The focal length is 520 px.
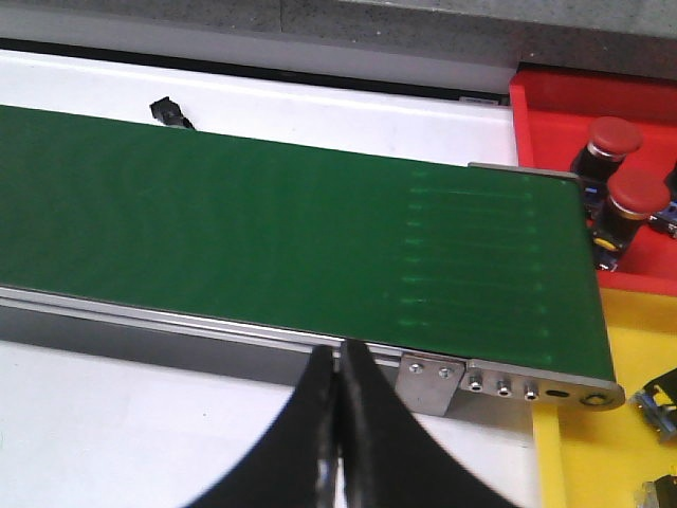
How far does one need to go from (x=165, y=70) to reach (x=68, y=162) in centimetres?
22.8

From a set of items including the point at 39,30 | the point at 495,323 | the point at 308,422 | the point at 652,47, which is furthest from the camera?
the point at 39,30

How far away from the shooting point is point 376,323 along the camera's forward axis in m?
0.285

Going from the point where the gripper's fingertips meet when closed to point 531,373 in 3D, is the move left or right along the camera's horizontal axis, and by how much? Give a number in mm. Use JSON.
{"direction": "right", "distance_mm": 97}

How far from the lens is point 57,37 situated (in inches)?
21.62

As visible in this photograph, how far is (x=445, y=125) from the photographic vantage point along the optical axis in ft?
1.645

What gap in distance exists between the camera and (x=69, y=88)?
0.528m

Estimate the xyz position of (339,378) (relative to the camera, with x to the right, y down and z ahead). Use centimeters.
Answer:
(0.1, 2.5, 9.6)

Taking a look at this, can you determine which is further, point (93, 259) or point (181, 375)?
point (181, 375)

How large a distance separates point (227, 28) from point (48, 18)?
7.29 inches

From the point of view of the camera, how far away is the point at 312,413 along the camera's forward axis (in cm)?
8.3

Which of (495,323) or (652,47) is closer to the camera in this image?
(495,323)

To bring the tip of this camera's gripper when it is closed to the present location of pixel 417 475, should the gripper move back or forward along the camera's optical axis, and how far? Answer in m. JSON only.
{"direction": "back", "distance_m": 0.050}

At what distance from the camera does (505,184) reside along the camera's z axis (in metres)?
0.355

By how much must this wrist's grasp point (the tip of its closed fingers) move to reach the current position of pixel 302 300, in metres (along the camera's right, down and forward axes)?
(-0.022, 0.001, 0.176)

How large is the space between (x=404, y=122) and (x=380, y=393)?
1.450 feet

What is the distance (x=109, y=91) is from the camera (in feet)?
1.728

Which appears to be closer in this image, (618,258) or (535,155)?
(618,258)

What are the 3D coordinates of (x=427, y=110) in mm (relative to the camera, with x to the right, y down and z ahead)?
(92, -130, 516)

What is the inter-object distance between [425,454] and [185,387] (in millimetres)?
287

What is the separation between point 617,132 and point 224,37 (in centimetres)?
36.2

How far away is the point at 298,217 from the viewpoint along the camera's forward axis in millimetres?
332

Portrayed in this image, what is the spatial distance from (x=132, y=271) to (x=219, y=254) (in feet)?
0.162

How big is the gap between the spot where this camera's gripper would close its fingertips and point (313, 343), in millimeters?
168

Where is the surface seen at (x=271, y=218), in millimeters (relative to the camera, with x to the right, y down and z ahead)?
(-41, -15, 331)

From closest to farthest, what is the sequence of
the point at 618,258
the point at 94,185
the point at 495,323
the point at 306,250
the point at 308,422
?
the point at 308,422, the point at 495,323, the point at 306,250, the point at 94,185, the point at 618,258

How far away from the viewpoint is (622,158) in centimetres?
37.9
